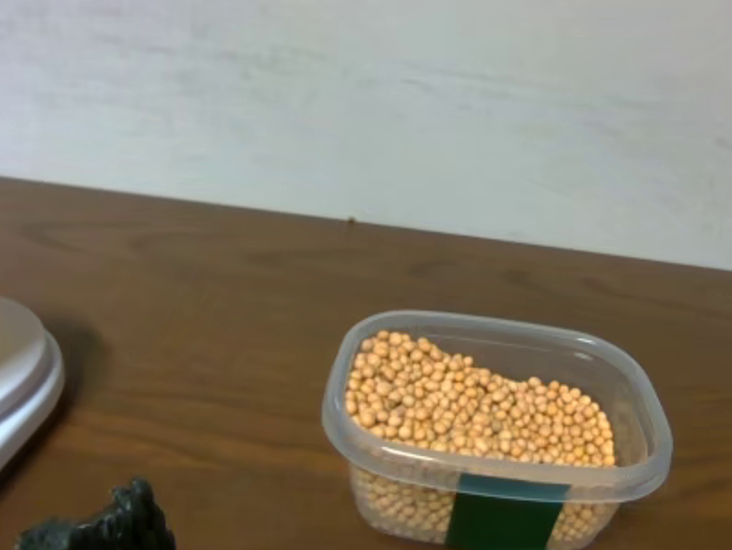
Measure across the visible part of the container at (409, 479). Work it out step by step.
True size ≈ 15.2 cm
Edge pixels: (321, 417), (671, 447)
Size in the image = √((671 − 321)² + (447 − 417)²) = 351 px
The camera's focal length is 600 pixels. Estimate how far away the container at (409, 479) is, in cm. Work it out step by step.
Depth = focal length × true size / size in the image = 600 × 15.2 / 351 = 26.0 cm
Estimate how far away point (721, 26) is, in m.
0.52
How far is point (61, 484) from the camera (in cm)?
28.7
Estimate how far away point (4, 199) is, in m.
0.54
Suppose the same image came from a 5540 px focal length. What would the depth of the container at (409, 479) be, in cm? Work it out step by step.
Depth = focal length × true size / size in the image = 5540 × 15.2 / 351 = 239.9 cm
